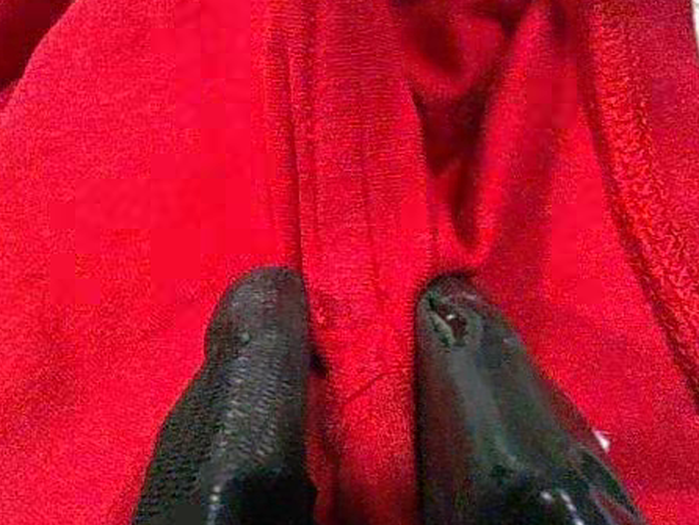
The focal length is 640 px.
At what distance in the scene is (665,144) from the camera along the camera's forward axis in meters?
0.101

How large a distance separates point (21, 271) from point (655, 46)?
11.3cm

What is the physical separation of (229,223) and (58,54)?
0.169 ft

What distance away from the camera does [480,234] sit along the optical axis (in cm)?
9.8

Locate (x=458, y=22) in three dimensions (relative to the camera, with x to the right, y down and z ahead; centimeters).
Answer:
(1.9, -4.2, 11.1)

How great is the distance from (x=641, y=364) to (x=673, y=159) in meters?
0.032

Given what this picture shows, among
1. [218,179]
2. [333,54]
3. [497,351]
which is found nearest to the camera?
[497,351]

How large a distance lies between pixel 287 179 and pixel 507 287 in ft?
0.123

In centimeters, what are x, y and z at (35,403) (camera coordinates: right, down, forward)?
(-5.2, 2.3, 10.1)

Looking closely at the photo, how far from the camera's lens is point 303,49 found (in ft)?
0.302

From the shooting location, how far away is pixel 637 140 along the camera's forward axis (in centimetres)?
10.0

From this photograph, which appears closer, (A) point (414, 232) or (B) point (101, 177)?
(A) point (414, 232)

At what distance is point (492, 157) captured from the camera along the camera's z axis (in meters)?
0.103

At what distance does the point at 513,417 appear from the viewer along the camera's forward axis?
0.064m

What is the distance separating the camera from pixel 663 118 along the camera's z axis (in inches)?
3.97

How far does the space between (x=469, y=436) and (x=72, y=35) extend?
108 mm

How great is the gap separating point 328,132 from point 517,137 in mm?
33

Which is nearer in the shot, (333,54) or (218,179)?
(333,54)

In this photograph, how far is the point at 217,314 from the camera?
0.264ft

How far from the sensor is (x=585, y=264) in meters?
0.101

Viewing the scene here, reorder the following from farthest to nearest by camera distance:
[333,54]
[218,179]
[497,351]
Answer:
1. [218,179]
2. [333,54]
3. [497,351]

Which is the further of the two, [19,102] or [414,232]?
[19,102]

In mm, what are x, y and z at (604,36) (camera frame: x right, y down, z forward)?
(40, -35, 102)
